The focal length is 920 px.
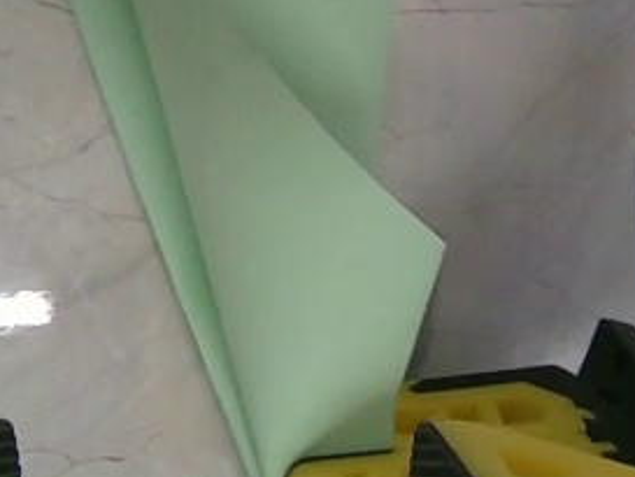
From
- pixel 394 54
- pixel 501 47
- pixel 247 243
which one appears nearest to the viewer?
pixel 247 243

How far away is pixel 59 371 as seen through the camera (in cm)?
16.3

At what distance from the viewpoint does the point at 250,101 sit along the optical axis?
6.24 inches

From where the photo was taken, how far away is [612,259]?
304mm

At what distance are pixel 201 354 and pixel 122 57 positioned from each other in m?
0.068

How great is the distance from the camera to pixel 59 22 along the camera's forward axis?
135 mm

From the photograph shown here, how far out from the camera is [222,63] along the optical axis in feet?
0.507

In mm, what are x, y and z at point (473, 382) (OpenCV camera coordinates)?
(35, 33, 224)

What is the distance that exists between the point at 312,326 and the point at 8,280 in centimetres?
6.1

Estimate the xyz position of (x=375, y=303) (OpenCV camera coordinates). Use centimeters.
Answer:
(1.1, 1.2, 18.3)

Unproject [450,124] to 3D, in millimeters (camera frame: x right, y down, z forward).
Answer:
(30, -27, 216)

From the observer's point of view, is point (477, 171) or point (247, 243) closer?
point (247, 243)

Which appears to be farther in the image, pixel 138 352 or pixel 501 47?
pixel 501 47

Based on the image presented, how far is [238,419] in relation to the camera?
0.201 m

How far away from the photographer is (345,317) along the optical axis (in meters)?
0.182

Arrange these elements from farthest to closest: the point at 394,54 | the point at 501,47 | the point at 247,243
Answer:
the point at 501,47
the point at 394,54
the point at 247,243

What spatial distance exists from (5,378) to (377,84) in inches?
3.72

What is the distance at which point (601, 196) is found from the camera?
283 mm

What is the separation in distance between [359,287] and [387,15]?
0.056m

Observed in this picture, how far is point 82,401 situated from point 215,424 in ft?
0.124

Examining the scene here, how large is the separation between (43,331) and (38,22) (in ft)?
0.180

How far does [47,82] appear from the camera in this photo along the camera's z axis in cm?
13.8
